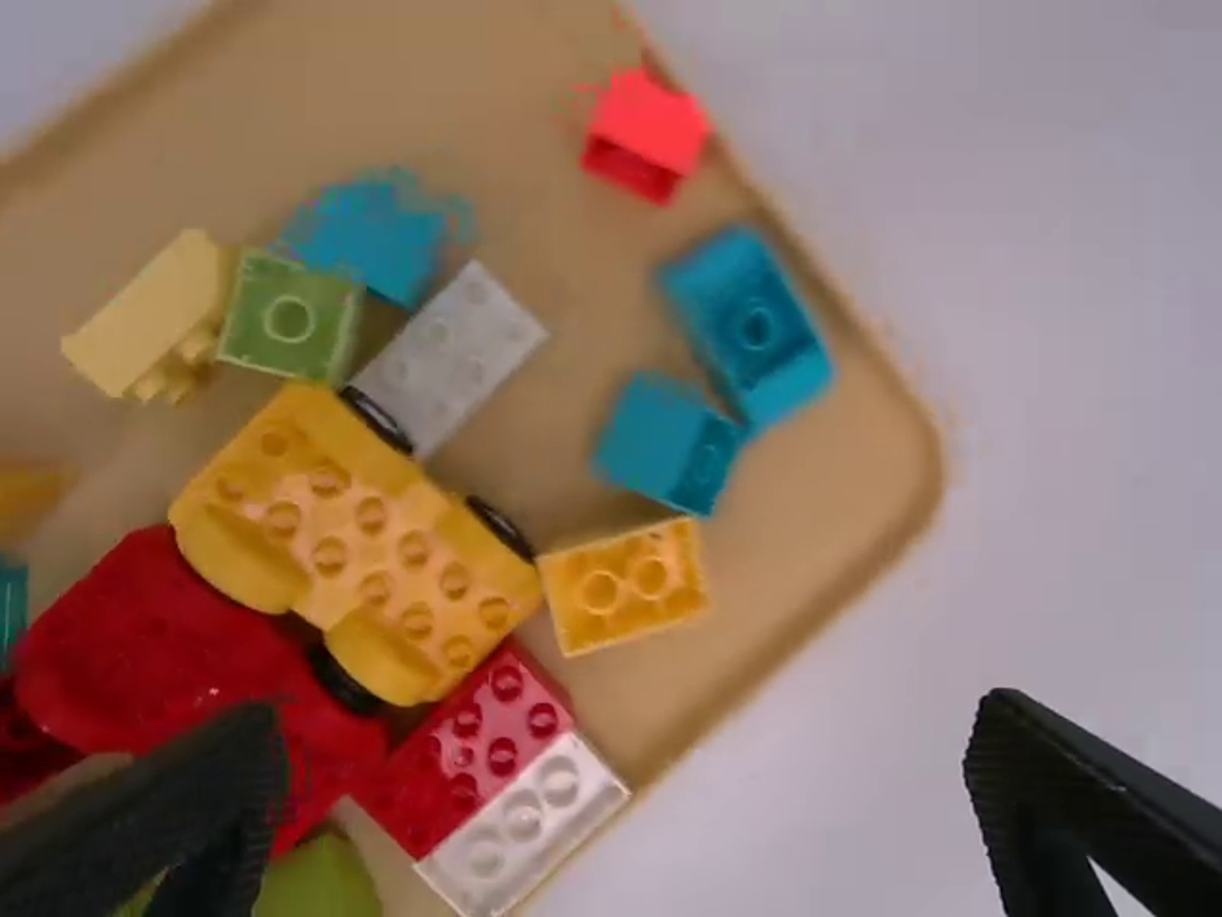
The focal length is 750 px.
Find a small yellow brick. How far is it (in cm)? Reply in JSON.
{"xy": [625, 587], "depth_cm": 23.0}
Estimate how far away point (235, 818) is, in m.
0.082
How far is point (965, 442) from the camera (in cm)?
26.9
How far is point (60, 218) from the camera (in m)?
0.222
